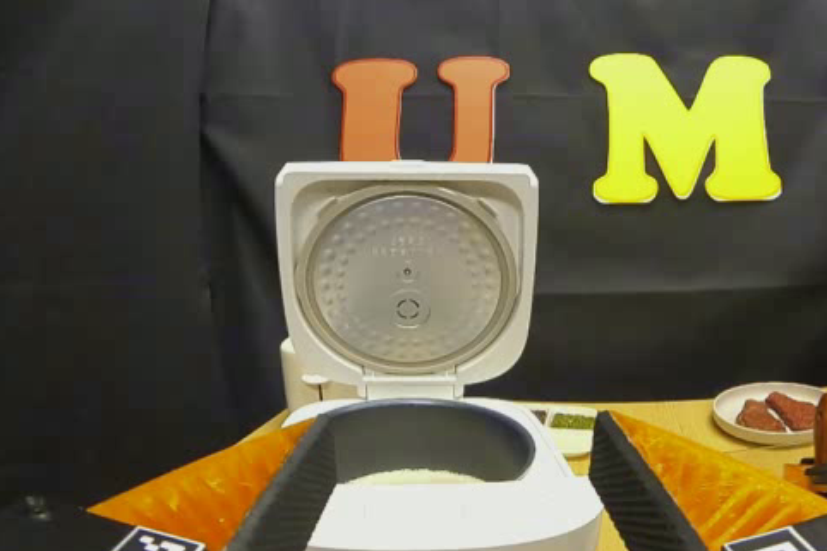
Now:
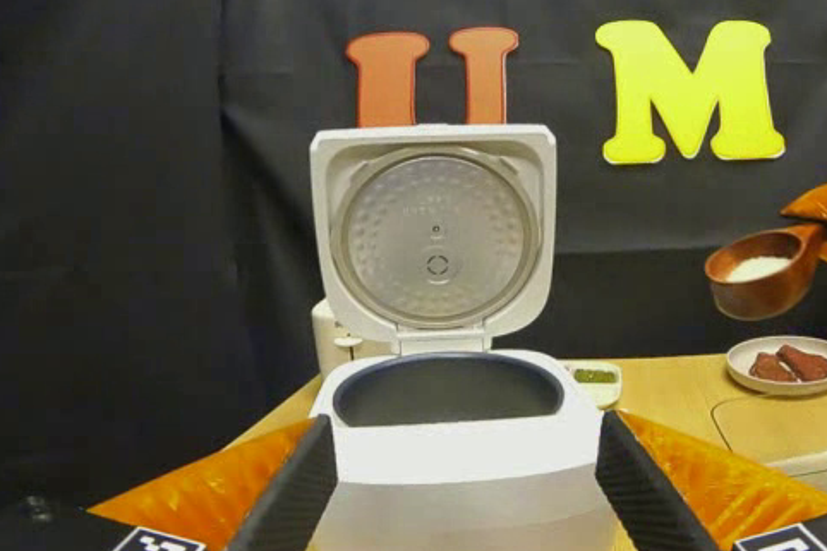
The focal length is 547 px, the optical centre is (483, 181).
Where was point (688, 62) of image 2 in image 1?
[685, 98]
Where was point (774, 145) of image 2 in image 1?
[770, 186]
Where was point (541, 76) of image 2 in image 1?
[531, 109]
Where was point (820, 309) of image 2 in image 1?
[812, 353]
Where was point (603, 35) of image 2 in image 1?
[597, 68]
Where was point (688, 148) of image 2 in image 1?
[682, 188]
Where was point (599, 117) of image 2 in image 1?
[590, 154]
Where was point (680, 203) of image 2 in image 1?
[670, 244]
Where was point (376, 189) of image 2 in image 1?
[345, 227]
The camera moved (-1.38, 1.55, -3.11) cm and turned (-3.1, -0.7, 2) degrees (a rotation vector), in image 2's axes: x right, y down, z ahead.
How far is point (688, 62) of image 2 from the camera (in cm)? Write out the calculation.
Match in image 1: (685, 98)
Lens distortion: too large to triangulate
Estimated depth ≈ 87.5 cm
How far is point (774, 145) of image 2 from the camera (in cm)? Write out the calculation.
Match in image 1: (770, 186)
Lens distortion: too large to triangulate
Estimated depth ≈ 85.0 cm
